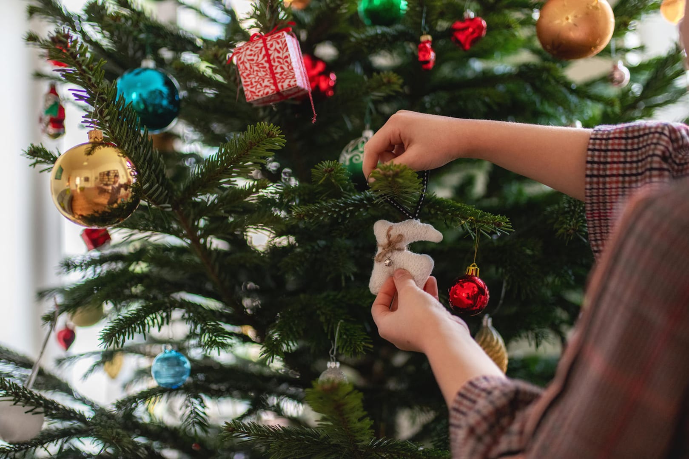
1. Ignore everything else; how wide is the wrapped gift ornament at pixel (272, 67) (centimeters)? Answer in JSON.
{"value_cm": 6.2}
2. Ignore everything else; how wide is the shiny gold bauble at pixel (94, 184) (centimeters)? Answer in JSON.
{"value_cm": 7.9}
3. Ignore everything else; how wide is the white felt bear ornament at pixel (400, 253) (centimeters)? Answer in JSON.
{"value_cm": 6.3}
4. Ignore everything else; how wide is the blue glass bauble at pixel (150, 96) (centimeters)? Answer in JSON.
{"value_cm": 7.1}
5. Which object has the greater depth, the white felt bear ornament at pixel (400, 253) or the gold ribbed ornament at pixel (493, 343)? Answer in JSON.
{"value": "gold ribbed ornament"}
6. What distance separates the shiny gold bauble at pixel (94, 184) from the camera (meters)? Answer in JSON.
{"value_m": 0.591}
